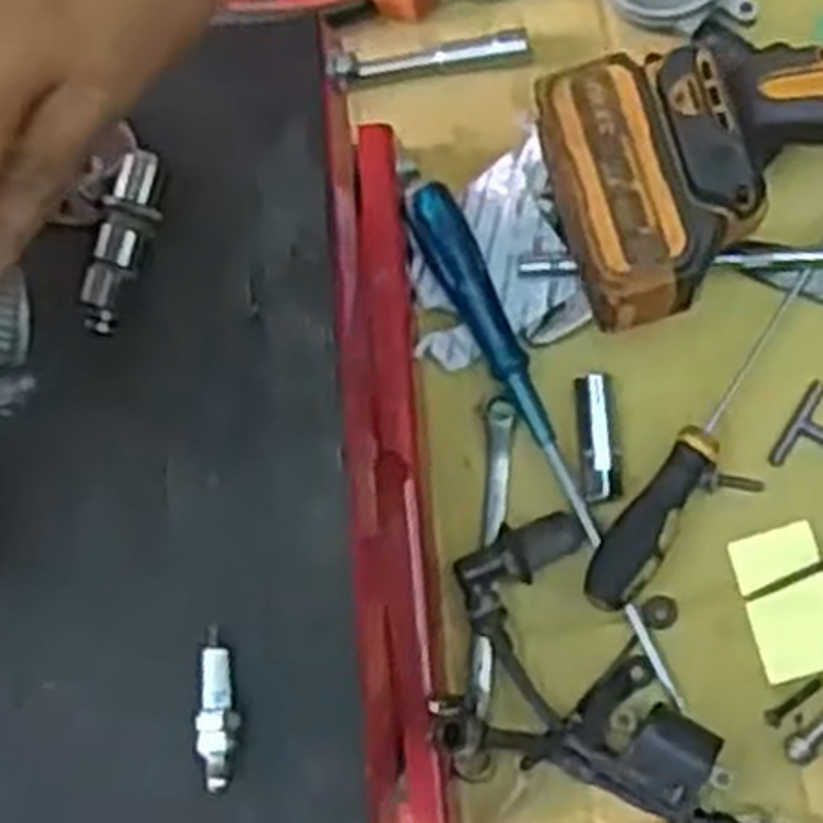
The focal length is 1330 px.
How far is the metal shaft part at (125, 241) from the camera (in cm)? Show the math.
Edges: (156, 155), (86, 324)
Physical size across the view ≈ 7.3 cm
Size in pixels = √((156 - 86)² + (324 - 155)²) = 183 px
Distance = focal length × physical size / size in pixels = 1330 × 7.3 / 183 = 53.1 cm
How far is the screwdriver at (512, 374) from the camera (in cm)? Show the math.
Edges: (414, 182), (596, 547)
Physical size across the view ≈ 20.5 cm
Size in pixels = √((596 - 414)² + (547 - 182)²) = 408 px
Distance = focal length × physical size / size in pixels = 1330 × 20.5 / 408 = 66.8 cm
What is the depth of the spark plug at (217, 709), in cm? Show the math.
Edges: (216, 627), (216, 793)
Physical size across the view ≈ 6.3 cm
Size in pixels = 793 - 627 = 166 px
Distance = focal length × physical size / size in pixels = 1330 × 6.3 / 166 = 50.5 cm
